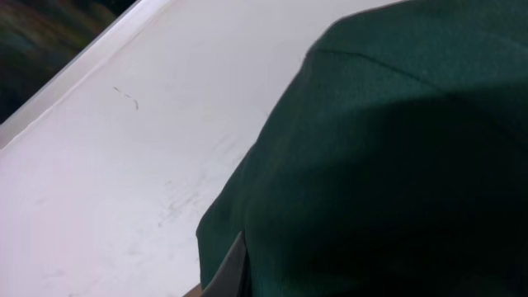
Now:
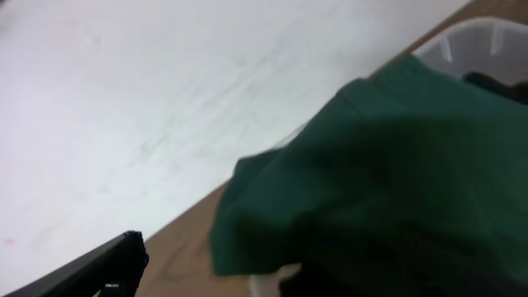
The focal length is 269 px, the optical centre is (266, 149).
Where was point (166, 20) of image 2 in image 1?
[201, 83]
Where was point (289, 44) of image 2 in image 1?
hidden
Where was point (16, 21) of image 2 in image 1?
[67, 93]
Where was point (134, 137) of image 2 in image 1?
[165, 196]
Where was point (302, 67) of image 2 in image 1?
hidden
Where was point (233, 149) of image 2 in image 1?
hidden
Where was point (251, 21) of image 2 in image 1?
[281, 80]
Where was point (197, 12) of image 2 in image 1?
[230, 74]
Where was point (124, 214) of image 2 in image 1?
[150, 277]
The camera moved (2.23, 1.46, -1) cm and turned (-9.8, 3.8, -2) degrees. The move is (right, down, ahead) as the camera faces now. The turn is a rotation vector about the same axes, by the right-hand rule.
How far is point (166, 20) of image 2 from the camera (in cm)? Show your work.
Match in image 1: (201, 83)
Lens distortion: small
With the camera's turn undone = (201, 83) rotated by (9.8, -3.8, 2) degrees = (181, 27)
Parallax in x = 181 − 166 = 15 px
Pixels from centre = 181 − 266 = -85 px
Depth = (focal length × move right − pixels from centre × move ahead) / parallax = (269 × 2.23 − (-85) × (-1)) / 15 = (599.87 − 85) / 15 = 514.87 / 15 = 34.3 cm
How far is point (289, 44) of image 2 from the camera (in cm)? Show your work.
Match in image 1: hidden, so can't triangulate
Depth by eye ≈ 39.7 cm
